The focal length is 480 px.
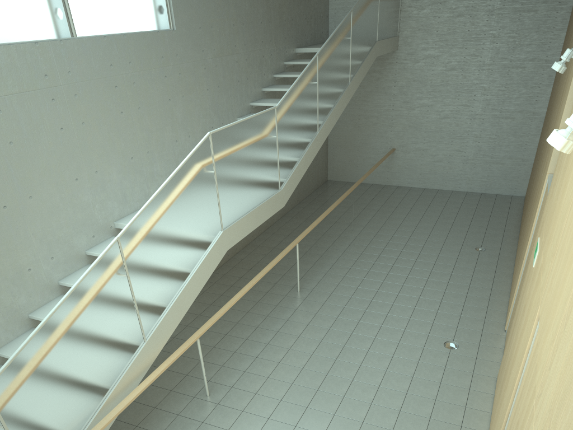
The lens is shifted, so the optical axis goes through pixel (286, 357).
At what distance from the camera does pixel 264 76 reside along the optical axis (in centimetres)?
840

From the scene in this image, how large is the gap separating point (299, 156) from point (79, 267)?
3.37 metres

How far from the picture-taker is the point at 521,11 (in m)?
8.95

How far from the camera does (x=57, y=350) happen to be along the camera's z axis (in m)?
3.56

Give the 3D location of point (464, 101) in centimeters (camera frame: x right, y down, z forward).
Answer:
(380, -545, 1013)

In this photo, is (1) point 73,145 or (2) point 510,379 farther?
(1) point 73,145

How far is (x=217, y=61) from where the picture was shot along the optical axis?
7070mm

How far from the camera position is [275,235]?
9.42 m

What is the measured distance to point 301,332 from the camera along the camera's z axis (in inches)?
258

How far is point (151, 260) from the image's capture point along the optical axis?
4313 mm

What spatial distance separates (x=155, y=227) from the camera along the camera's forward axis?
14.0 feet

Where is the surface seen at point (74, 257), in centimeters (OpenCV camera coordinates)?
(-242, -114, 544)

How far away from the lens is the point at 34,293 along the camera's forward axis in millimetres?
5057

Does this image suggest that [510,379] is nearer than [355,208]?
Yes

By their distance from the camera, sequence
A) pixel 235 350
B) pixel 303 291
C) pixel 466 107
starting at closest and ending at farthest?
pixel 235 350, pixel 303 291, pixel 466 107

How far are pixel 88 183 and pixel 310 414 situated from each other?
3.61 m

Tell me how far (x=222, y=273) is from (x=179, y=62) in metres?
3.10

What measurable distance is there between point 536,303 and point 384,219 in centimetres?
716

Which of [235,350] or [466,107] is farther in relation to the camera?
[466,107]

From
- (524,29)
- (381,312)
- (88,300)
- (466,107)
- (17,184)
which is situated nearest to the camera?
(88,300)

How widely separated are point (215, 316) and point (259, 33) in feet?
18.4

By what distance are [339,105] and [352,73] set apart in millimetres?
779

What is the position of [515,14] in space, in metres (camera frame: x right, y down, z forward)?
(4.35, -6.49, 9.02)
